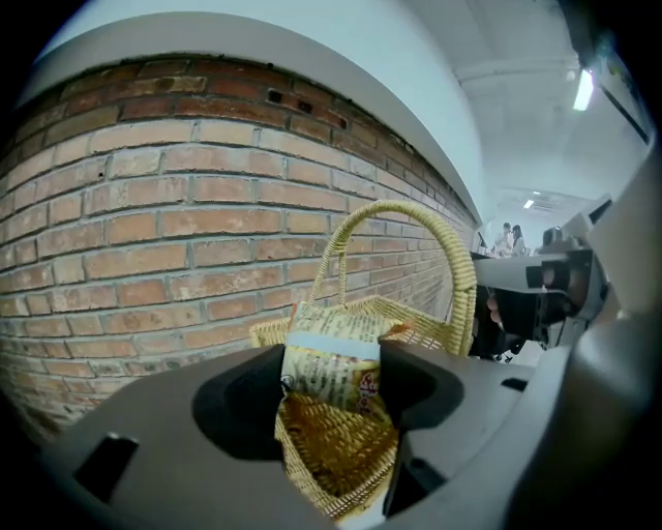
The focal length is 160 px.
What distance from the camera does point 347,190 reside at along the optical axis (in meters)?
0.40

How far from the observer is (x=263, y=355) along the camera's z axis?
0.07 m

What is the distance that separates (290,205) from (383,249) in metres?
0.37

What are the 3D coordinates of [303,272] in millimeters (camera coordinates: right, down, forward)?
(-64, 16, 380)

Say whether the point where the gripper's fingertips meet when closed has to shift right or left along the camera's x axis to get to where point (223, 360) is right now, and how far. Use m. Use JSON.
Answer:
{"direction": "left", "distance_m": 0.056}

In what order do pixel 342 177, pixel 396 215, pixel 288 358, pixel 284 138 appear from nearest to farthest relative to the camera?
pixel 288 358, pixel 284 138, pixel 342 177, pixel 396 215

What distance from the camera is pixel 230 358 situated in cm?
6.0

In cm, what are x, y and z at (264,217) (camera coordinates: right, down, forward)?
(-13.4, -9.9, 29.9)

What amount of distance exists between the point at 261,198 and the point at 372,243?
14.41 inches

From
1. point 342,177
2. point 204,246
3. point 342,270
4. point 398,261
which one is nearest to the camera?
point 342,270

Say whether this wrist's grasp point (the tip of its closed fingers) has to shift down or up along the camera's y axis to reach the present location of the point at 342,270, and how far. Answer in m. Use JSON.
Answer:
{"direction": "up", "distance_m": 0.048}

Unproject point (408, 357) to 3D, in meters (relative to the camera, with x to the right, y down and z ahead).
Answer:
(0.037, 0.043, 0.063)

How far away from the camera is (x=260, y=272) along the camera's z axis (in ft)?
1.04

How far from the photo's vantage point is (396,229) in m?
0.58

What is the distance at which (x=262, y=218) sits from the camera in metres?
0.30

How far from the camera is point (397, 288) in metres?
0.68

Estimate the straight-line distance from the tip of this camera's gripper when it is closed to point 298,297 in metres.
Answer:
0.29

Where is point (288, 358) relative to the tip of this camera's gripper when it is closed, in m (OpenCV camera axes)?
(-0.032, 0.000, -0.029)

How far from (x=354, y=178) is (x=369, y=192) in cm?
7.3

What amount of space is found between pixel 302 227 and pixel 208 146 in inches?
10.08

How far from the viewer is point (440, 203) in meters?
0.84

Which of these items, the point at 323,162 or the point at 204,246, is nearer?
the point at 204,246

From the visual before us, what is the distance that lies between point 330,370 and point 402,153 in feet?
2.42

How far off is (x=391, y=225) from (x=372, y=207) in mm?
491

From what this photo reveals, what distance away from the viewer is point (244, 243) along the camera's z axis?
0.29 m

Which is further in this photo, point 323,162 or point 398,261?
point 398,261

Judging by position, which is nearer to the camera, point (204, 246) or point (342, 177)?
point (204, 246)
